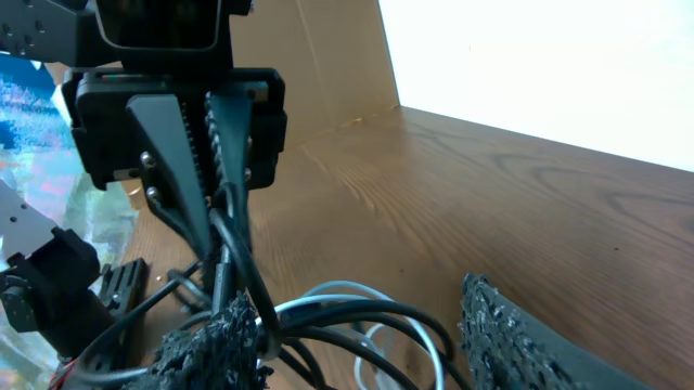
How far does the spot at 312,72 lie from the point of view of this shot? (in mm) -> approximately 974 millimeters
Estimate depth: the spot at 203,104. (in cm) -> approximately 16.8 centimeters
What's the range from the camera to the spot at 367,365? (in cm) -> approximately 33.2 centimeters
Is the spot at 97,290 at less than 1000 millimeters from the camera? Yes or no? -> yes
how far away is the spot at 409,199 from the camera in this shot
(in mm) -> approximately 580 millimeters
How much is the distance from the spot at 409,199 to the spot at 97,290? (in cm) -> approximately 51.9 centimeters
